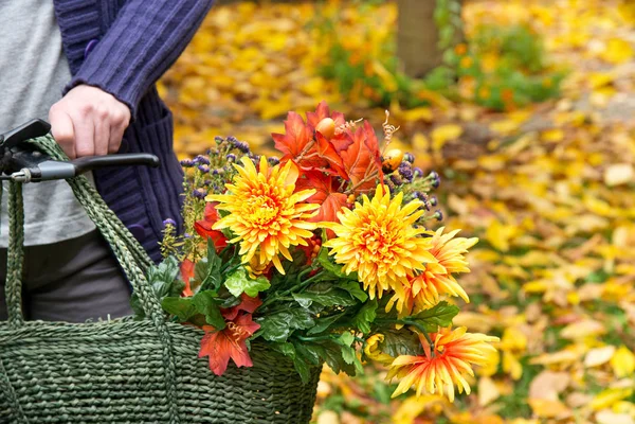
The width across the flower bouquet near (x=320, y=261) works out to 1 foot.
